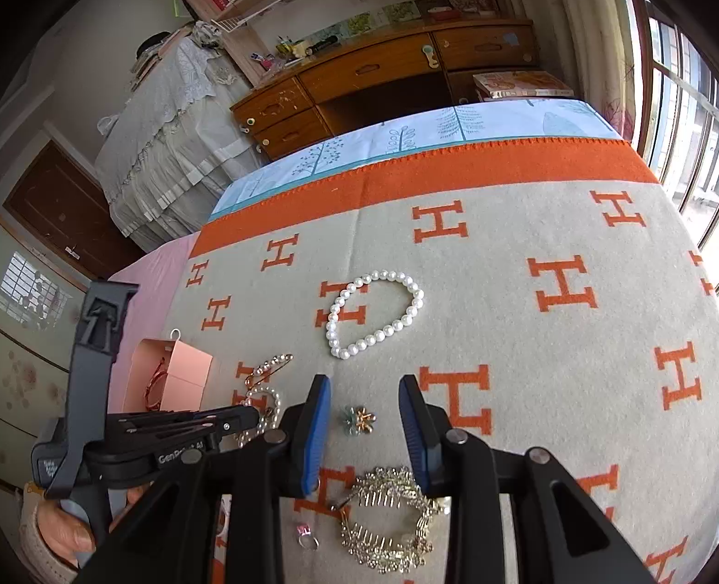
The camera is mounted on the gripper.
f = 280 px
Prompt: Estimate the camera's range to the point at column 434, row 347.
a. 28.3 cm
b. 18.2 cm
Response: b

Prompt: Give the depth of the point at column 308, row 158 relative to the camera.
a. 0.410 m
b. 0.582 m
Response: a

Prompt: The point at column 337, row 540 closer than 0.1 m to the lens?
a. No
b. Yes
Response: a

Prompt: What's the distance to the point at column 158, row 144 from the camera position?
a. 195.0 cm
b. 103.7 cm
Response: b

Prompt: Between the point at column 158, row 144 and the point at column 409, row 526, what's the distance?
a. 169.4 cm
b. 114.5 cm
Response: a

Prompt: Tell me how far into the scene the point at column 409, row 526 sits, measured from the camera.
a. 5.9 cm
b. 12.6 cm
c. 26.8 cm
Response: b

